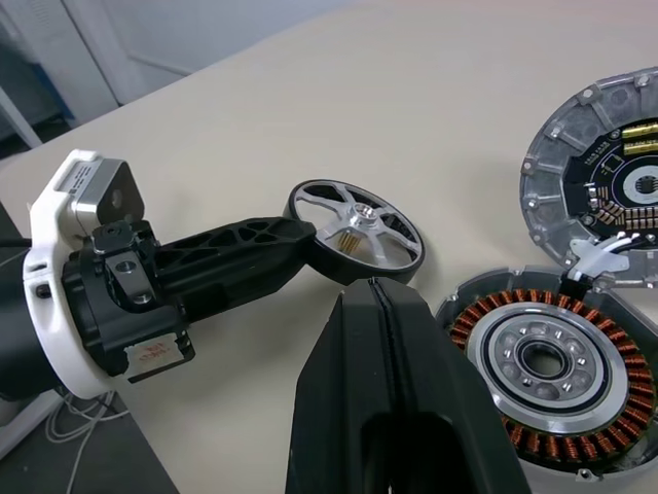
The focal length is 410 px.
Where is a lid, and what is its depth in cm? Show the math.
Location: (590, 164)
Opposite edges: (589, 86), (589, 276)
Apparent size = 276 - 86 = 190 px
Physical size ≈ 8.1 cm
Depth = focal length · physical size / apparent size = 410 · 8.1 / 190 = 17.5 cm
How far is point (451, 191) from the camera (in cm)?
28.7
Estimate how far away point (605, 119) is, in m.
0.159
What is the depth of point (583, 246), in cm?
18.0
